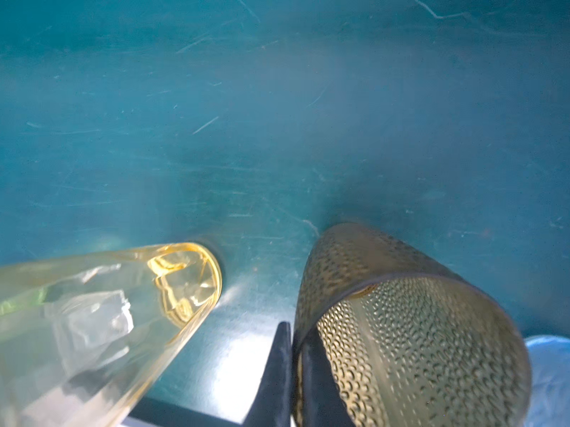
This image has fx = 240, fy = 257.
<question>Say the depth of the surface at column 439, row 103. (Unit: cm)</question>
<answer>I'd estimate 16.0 cm.</answer>
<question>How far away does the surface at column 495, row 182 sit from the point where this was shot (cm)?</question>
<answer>Looks like 15.7 cm.</answer>
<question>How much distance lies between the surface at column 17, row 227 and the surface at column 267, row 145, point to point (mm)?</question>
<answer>They're about 250 mm apart.</answer>
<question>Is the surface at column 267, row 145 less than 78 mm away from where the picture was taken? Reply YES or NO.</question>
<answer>NO</answer>
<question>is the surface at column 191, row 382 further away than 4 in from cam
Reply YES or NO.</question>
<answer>YES</answer>
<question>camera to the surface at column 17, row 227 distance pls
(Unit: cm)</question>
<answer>Somewhere near 23.0 cm.</answer>
